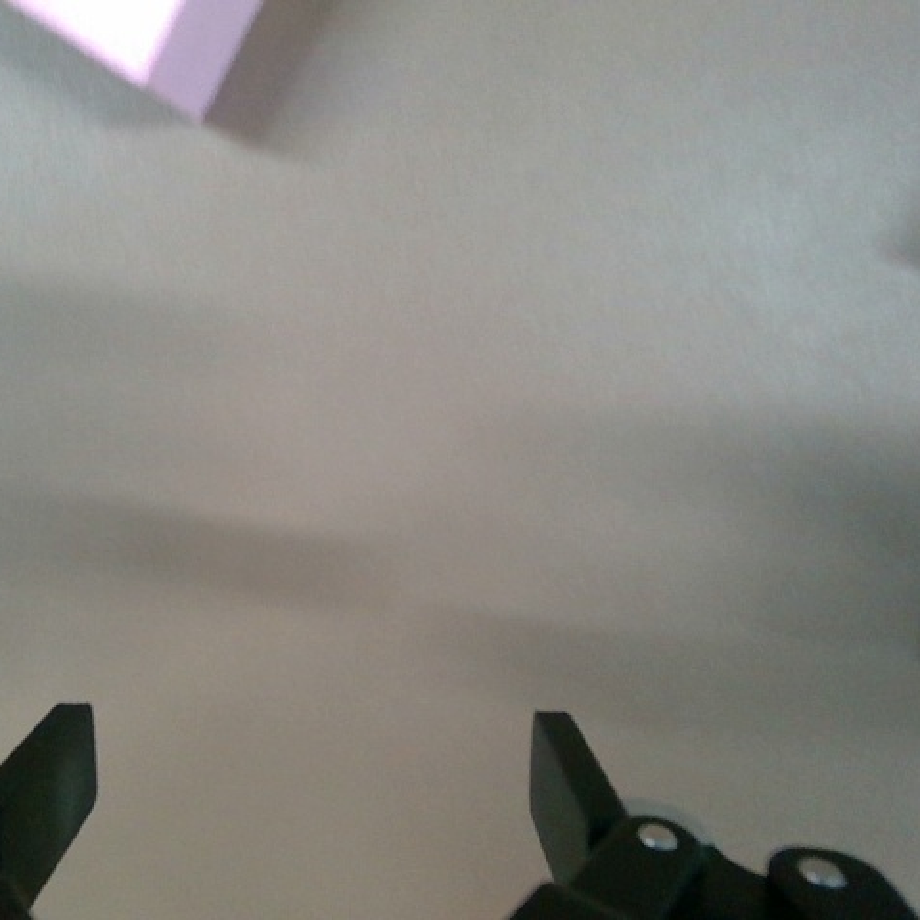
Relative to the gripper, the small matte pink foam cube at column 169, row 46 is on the left.
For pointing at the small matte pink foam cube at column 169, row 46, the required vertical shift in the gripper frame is up.
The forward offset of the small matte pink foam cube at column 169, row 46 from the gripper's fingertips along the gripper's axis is 45 millimetres.
